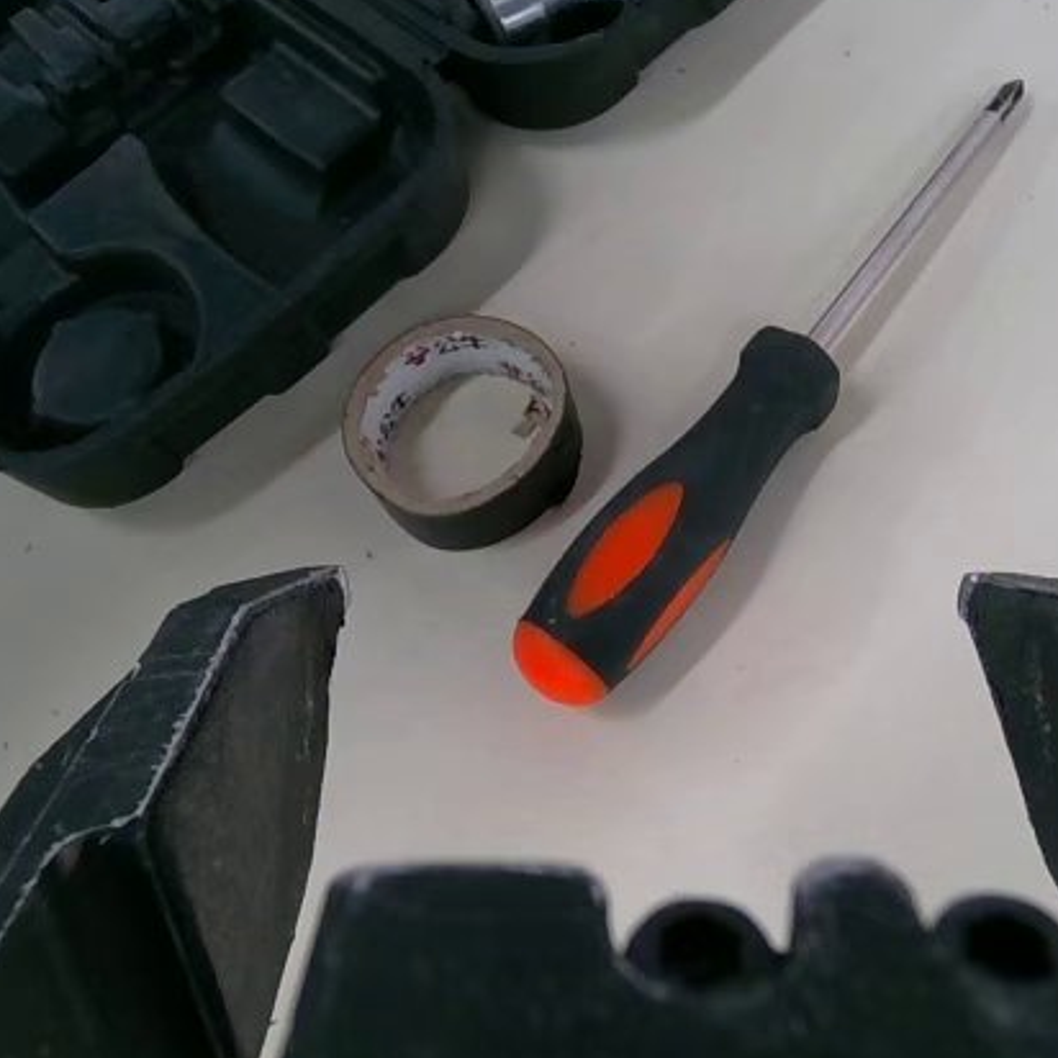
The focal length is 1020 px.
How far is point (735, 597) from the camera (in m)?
0.203
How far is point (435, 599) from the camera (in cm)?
21.5
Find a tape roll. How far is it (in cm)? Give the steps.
Location: (458, 347)
Edge pixels: (414, 331), (515, 533)
Apparent size = √((515 − 414)² + (533 − 331)²) = 226 px
True size ≈ 5.1 cm
Depth = focal length × true size ÷ apparent size = 1020 × 5.1 ÷ 226 = 23.0 cm
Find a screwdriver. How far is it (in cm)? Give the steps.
Location: (645, 558)
Edge pixels: (742, 357), (823, 421)
Apparent size = √((823 − 742)² + (421 − 357)²) = 103 px
True size ≈ 2.1 cm
Depth = focal length × true size ÷ apparent size = 1020 × 2.1 ÷ 103 = 20.8 cm
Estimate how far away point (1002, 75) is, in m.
0.237
